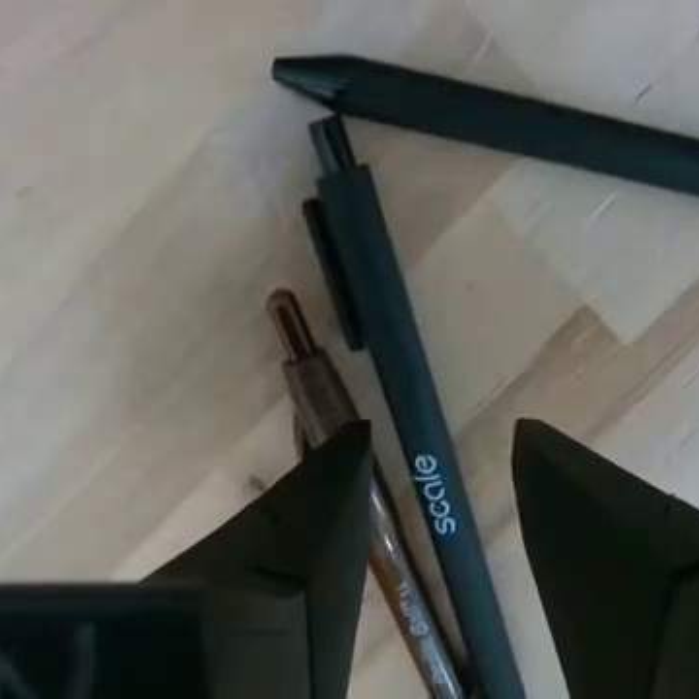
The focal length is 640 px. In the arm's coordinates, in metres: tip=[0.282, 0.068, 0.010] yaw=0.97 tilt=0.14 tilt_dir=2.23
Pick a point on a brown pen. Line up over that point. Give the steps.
Brown pen: pixel (315, 385)
Spot straight below the gripper: (447, 427)
Gap right in the image ≈ -0.025 m
Gap up in the image ≈ 0.010 m
Image right, in the arm's axes = (cos(yaw), sin(yaw)) = (cos(0.97), sin(0.97)) = (0.565, 0.825)
Image up, in the arm's axes = (-sin(yaw), cos(yaw)) = (-0.825, 0.565)
Move = gap right * image right + gap up * image up = -0.025 * (0.565, 0.825) + 0.010 * (-0.825, 0.565) = (-0.022, -0.015) m
Target = tip + move = (0.282, 0.068) + (-0.022, -0.015) = (0.260, 0.053) m
Length of the move = sqrt((-0.022)^2 + (-0.015)^2) = 0.027 m
Lined up before the move (within 0.02 m)? 0.027 >= 0.02, so no
